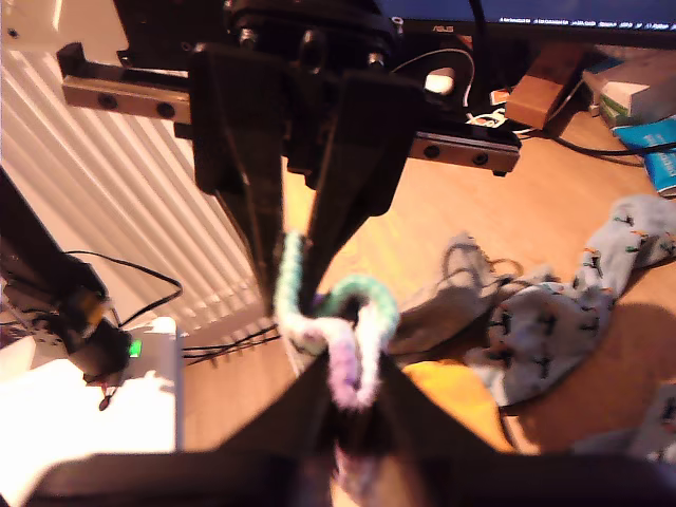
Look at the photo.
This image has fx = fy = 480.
[request] If I'm looking through this camera, how far away is the spot at (302, 68)? Tell me briefly.
[reply] Looks like 0.165 m.
[request] Judge whether the spot at (275, 379) lies more than 0.66 m away from the camera. (Y/N)
[reply] Y
[request] Depth reading at the spot at (1, 147)? Tell me briefly.
[reply] I'd say 0.986 m.
[request] Which one is more in the foreground, the spot at (407, 99) or the spot at (588, 199)? Tell me briefly.
[reply] The spot at (407, 99) is the nearer one.
[request] Tell me the distance from the camera to the spot at (659, 66). Tell me briefly.
[reply] I'd say 0.548 m.
